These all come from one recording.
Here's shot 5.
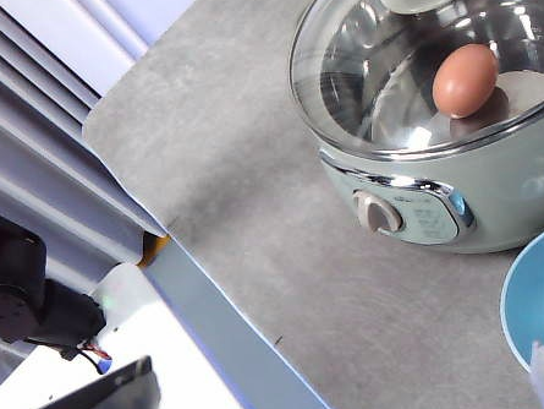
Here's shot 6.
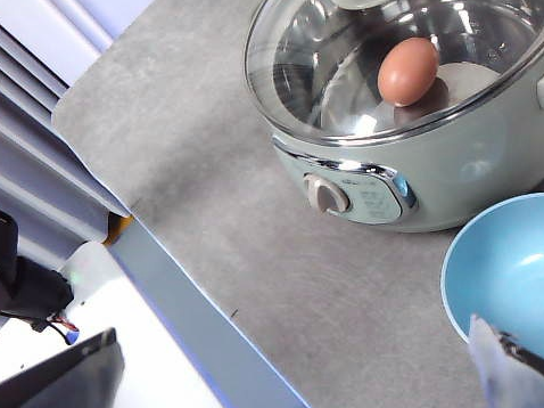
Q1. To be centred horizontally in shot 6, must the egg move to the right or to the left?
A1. left

